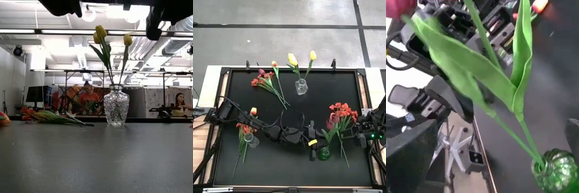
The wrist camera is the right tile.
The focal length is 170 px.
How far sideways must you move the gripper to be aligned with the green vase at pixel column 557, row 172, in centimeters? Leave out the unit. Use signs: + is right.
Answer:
8.3
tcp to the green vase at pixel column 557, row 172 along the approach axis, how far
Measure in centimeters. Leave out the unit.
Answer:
8.7
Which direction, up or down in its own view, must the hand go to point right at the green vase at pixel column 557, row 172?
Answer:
down
